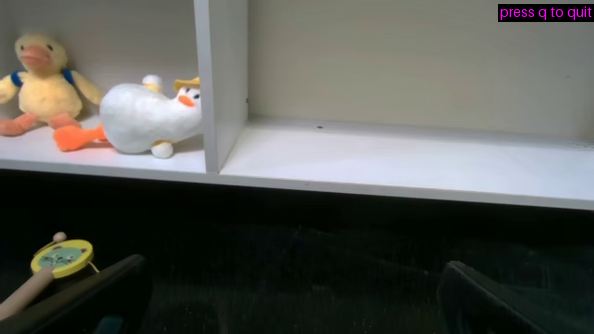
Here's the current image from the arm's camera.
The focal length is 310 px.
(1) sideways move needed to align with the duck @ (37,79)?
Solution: 32.6 cm to the left
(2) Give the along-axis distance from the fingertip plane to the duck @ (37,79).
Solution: roughly 30.4 cm
